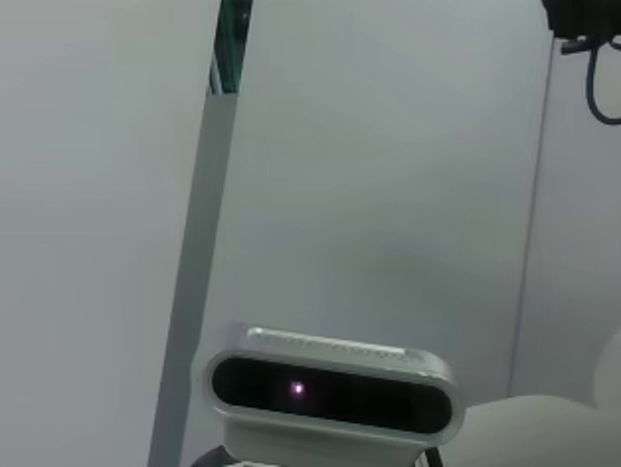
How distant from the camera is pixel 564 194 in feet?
4.94

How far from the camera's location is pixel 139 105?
899 mm

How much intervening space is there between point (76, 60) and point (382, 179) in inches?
24.41

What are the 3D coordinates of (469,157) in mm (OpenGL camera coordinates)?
(192, 93, -1478)

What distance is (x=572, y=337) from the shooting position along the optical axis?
1.49 m

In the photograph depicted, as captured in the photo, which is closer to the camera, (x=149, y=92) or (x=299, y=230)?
(x=149, y=92)

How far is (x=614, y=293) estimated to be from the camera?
1512 millimetres

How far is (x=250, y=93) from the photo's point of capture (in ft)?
4.65

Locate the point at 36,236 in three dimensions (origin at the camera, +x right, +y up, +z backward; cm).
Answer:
(-20.0, -0.2, -87.0)

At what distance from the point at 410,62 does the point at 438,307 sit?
299mm

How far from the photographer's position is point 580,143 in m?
1.52

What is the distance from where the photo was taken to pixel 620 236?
1520mm

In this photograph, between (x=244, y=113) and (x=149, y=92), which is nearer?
(x=149, y=92)

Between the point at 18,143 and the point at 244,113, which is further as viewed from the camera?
the point at 244,113

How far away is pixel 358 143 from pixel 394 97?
0.07 metres

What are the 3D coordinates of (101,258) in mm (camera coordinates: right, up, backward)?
(-154, -18, -883)

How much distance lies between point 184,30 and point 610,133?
0.77 metres

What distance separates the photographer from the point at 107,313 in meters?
0.88

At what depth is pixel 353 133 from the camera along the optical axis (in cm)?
144.4

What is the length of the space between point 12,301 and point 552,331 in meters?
0.81

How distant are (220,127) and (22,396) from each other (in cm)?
60.5
